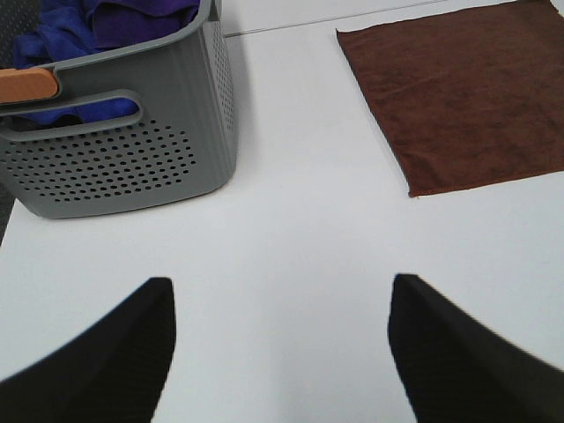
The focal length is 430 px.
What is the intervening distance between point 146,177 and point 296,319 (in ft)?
0.651

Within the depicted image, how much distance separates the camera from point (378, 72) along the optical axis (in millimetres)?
589

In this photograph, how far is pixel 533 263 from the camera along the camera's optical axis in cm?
39.6

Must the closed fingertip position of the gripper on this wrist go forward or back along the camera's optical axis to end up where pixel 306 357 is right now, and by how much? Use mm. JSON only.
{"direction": "forward", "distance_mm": 237}

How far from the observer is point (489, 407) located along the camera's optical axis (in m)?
0.070

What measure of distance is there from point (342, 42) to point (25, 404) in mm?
642

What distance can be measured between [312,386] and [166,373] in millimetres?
258

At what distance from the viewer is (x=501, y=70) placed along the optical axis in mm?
571

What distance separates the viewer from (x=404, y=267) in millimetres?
403

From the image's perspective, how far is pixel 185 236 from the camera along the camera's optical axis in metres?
0.446

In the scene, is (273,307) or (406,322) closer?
(406,322)

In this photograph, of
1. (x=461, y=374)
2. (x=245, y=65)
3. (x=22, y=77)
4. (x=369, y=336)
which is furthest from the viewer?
(x=245, y=65)

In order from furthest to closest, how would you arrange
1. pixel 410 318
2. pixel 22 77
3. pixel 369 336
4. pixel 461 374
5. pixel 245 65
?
pixel 245 65 → pixel 369 336 → pixel 22 77 → pixel 410 318 → pixel 461 374

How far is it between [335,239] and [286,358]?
124mm

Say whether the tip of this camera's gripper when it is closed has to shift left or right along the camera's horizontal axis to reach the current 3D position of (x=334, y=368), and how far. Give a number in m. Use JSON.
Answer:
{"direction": "right", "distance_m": 0.043}

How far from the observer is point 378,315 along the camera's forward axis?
375 millimetres

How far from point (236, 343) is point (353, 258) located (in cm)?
13.2

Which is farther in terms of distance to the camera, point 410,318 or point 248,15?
point 248,15

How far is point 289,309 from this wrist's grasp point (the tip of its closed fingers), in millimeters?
275

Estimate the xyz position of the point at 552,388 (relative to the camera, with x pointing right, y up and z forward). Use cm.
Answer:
(4.2, -3.0, 6.8)

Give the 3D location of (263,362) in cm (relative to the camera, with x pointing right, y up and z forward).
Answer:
(-1.3, -14.0, 35.8)

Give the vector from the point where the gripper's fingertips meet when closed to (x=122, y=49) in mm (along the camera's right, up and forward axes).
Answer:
(-114, 135, 196)

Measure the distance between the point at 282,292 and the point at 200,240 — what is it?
10.4cm

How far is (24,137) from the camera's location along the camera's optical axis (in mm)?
364

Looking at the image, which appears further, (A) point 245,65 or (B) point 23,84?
(A) point 245,65

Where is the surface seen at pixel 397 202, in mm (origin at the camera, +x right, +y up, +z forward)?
(121, -10, 451)

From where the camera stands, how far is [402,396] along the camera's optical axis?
334 millimetres
